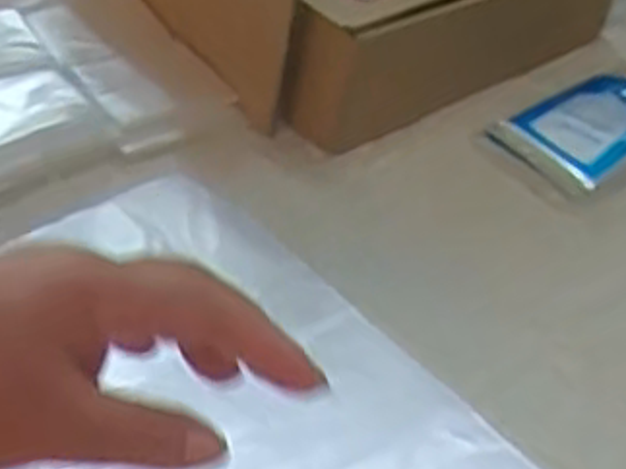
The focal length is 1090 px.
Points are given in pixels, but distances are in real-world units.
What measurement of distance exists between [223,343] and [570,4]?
432 millimetres

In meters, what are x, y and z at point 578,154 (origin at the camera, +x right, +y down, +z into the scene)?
(0.149, -0.045, 0.628)

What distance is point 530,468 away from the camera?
478mm

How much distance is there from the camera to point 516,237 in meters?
0.593

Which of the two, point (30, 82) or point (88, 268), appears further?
point (30, 82)

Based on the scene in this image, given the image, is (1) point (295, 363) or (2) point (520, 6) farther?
(2) point (520, 6)

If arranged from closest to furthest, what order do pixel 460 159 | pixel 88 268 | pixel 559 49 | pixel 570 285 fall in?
pixel 88 268 < pixel 570 285 < pixel 460 159 < pixel 559 49

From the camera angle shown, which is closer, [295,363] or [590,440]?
[295,363]

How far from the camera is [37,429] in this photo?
0.314 metres

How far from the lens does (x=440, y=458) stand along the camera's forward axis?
1.559 feet

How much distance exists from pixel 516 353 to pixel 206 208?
0.580 feet

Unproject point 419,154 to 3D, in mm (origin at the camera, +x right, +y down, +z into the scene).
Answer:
(61, -46, 640)

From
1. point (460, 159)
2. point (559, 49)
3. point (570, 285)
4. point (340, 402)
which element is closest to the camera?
point (340, 402)

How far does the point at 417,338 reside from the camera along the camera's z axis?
546mm

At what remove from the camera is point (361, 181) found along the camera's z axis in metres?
0.619

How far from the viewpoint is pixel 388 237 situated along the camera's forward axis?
23.26 inches

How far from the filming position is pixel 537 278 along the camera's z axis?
0.575 metres

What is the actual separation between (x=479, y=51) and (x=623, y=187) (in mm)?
115

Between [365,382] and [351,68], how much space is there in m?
0.179

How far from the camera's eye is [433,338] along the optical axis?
0.546 metres

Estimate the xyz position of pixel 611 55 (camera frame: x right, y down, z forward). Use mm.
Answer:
(197, -118, 744)

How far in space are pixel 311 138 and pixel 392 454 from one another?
0.707 feet

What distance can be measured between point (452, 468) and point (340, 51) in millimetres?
235
